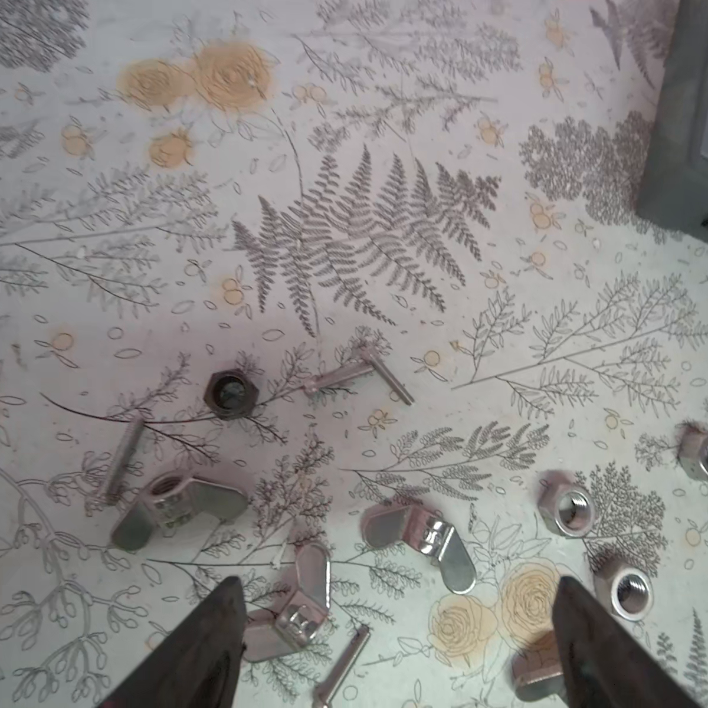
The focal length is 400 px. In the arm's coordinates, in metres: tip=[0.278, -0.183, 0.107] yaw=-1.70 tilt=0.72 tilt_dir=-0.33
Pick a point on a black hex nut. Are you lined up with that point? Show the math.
Black hex nut: at (230, 392)
Going straight down, the gripper lands at: (370, 529)
Offset right in the picture ≈ -0.068 m
Offset up in the picture ≈ 0.061 m
Picture right, in the arm's axes = (cos(yaw), sin(yaw)) = (cos(-1.70), sin(-1.70)) = (-0.129, -0.992)
Picture up, in the arm's axes = (-sin(yaw), cos(yaw)) = (0.992, -0.129)
Move = offset right × picture right + offset up × picture up = -0.068 × (-0.129, -0.992) + 0.061 × (0.992, -0.129) = (0.069, 0.060) m
Goal = tip + move = (0.278, -0.183) + (0.069, 0.060) = (0.347, -0.123) m
Distance to move = √(0.069² + 0.060²) = 0.091 m
Lined up (within 0.02 m)? 0.091 ≥ 0.02, so no
